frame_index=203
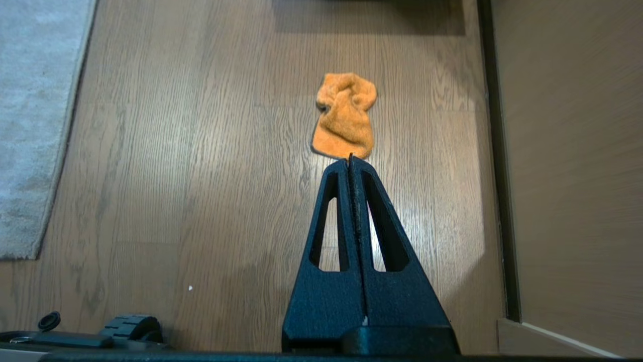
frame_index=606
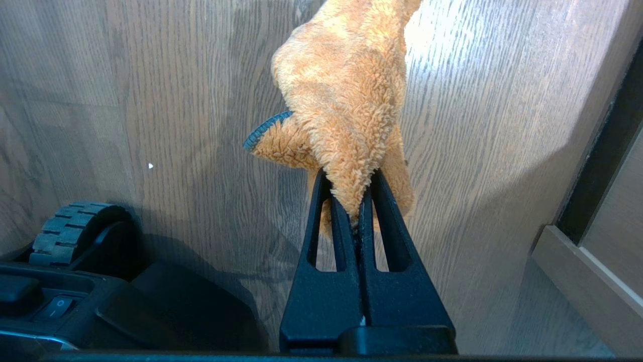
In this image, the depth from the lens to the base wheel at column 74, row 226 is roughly 40 centimetres.
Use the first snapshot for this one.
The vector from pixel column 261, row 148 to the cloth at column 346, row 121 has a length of 19 centimetres.
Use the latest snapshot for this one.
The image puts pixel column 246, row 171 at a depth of 47 centimetres.
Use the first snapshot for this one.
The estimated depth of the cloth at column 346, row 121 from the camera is 65 centimetres.
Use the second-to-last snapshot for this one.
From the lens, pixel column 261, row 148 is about 68 centimetres away.
